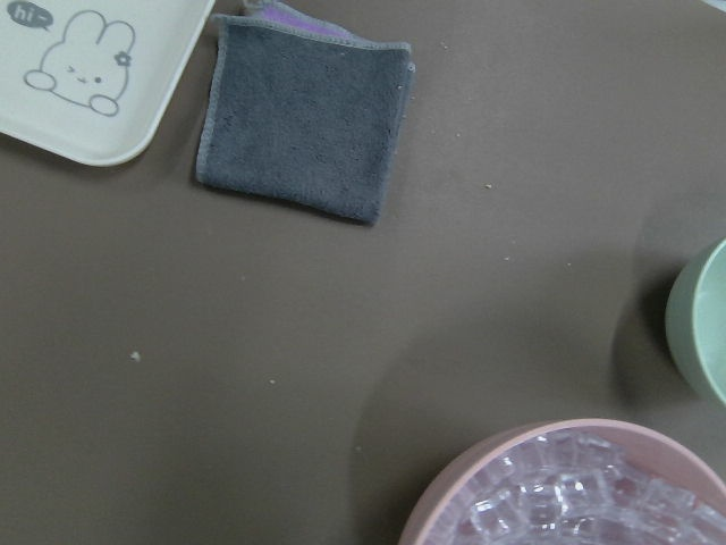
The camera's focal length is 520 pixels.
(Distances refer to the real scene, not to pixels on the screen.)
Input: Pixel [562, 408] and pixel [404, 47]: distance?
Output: approximately 0.269 m
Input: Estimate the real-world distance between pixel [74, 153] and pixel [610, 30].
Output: approximately 0.392 m
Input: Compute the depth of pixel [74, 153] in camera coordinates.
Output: approximately 0.321 m
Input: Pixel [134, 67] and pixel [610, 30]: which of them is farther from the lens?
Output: pixel [610, 30]
